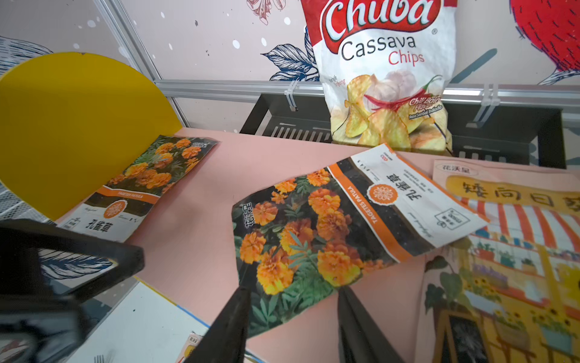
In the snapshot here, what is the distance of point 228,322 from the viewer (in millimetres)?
73

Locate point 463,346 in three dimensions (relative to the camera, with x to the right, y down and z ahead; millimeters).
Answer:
(86, 78, 101)

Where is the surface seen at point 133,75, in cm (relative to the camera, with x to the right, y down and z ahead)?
(-21.7, -13.4, 28.1)

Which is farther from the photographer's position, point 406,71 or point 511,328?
point 406,71

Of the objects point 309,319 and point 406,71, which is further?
point 406,71

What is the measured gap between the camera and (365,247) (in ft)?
0.479

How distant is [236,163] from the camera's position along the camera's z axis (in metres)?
0.252

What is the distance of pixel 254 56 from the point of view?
42.4 centimetres

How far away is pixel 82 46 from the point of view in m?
0.463

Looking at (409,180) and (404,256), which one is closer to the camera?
(404,256)

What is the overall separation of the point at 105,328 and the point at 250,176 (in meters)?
0.660

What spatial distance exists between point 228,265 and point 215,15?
451 mm

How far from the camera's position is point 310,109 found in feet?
1.211

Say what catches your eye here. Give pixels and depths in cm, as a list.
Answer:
- yellow illustrated bag (517, 226): 13.4 cm
- seed bag (313, 239): 15.7 cm

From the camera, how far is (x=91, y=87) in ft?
0.799

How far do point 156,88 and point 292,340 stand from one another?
1.158 feet

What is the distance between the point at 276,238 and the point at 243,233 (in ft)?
0.101

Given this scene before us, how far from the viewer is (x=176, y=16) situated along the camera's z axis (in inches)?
17.38
